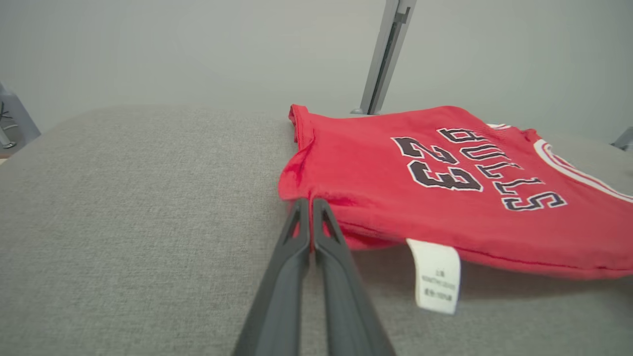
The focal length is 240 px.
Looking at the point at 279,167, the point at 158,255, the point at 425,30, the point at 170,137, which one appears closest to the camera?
the point at 158,255

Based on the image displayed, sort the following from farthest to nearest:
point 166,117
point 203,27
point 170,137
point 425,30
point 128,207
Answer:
point 425,30
point 203,27
point 166,117
point 170,137
point 128,207

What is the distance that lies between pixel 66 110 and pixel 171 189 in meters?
0.733

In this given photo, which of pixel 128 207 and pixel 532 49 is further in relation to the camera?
pixel 532 49

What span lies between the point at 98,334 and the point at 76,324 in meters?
0.016

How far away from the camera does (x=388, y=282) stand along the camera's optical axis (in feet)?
0.564

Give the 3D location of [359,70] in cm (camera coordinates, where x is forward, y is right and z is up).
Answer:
(65.8, 11.6, 32.5)

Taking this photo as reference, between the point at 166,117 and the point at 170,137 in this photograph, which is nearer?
the point at 170,137

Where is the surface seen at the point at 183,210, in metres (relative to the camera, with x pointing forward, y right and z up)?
(0.199, -0.110, -0.018)

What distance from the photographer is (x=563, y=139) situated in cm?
44.8

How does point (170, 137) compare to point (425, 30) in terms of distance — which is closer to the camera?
point (170, 137)

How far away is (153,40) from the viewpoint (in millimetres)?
556

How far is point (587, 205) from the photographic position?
9.93 inches

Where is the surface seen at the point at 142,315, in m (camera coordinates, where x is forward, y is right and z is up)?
(0.140, -0.104, -0.075)

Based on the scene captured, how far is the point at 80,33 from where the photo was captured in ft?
1.717

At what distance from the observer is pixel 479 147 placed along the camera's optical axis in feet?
1.059

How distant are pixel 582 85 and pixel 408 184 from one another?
0.972 metres

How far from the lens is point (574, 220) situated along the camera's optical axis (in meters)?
0.229

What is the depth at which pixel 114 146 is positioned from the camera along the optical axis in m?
0.262

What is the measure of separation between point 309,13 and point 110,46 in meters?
0.483

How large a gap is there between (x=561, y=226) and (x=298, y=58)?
0.615 metres

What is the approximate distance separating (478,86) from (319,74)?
484 mm

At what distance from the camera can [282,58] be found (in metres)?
0.617
